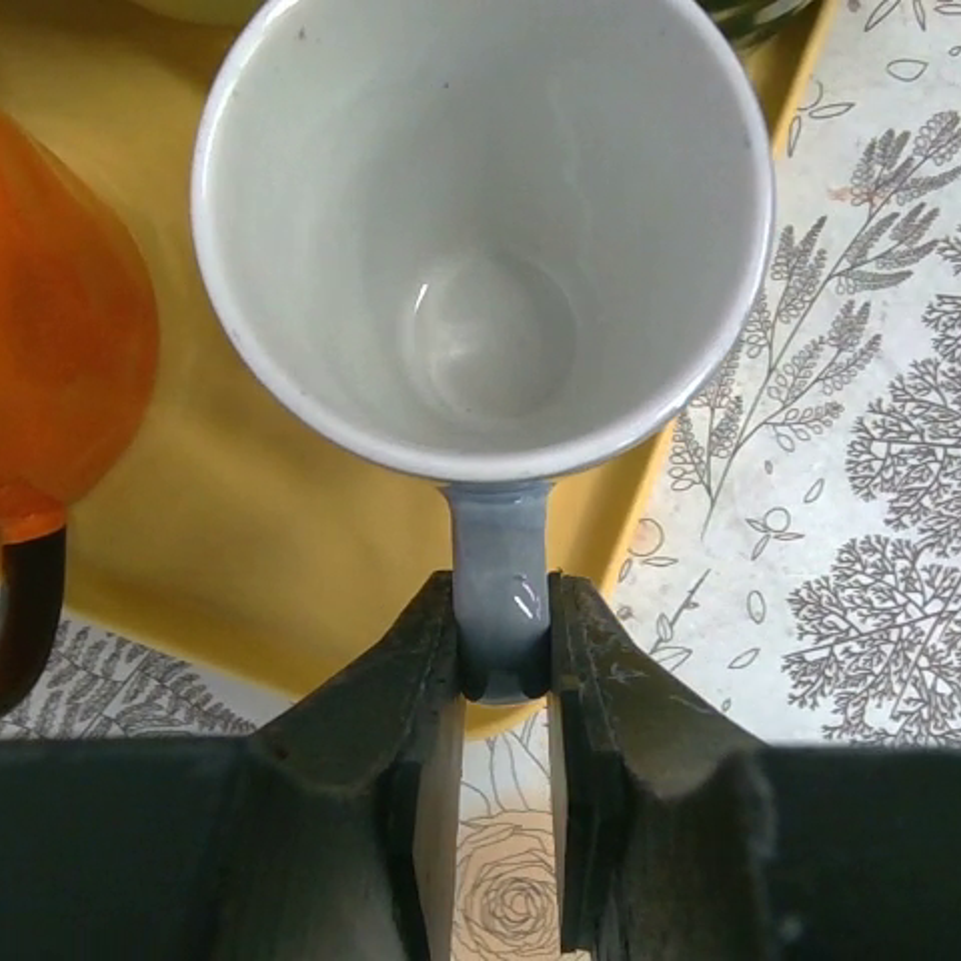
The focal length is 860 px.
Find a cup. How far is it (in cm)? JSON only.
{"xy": [483, 161], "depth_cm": 13.5}
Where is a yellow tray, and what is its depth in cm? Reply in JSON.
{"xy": [255, 545], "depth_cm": 19.0}
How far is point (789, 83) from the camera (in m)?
0.183
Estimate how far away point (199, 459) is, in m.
0.190
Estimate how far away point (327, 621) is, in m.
0.191
